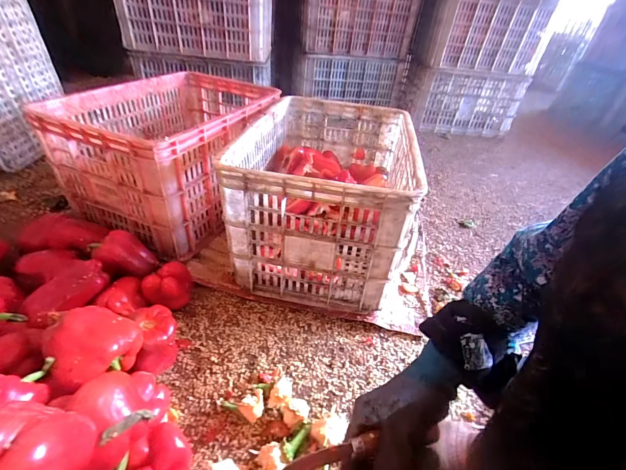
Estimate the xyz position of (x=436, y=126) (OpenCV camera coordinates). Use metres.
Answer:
(0.617, -0.546, 1.578)

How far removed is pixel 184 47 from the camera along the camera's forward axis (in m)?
1.168

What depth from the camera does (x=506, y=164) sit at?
1.422 meters

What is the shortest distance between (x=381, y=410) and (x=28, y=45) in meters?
1.334

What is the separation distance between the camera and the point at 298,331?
0.628 metres

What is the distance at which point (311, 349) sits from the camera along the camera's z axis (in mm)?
599

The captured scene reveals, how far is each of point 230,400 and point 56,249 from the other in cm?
47.9

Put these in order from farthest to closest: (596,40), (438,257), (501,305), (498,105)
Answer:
(596,40) → (498,105) → (438,257) → (501,305)

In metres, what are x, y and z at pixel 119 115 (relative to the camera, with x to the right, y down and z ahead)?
(-0.515, -0.319, 0.839)

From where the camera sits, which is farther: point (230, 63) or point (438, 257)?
point (230, 63)

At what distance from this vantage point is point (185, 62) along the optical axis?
1.189 meters

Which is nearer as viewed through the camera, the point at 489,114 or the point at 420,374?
the point at 420,374

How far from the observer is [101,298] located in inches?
21.45

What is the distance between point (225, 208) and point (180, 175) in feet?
0.479

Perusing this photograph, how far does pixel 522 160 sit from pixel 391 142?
957 millimetres

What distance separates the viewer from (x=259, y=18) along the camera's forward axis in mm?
1058

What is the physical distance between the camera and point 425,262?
0.814 meters

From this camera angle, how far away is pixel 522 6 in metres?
1.374

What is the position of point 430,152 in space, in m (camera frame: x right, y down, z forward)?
(0.508, -0.359, 1.365)

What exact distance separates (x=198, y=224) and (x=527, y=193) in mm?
1207

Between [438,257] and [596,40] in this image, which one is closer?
[438,257]

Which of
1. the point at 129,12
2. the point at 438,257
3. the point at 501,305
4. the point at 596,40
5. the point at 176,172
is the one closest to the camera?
the point at 501,305

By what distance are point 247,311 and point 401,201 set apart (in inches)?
15.06
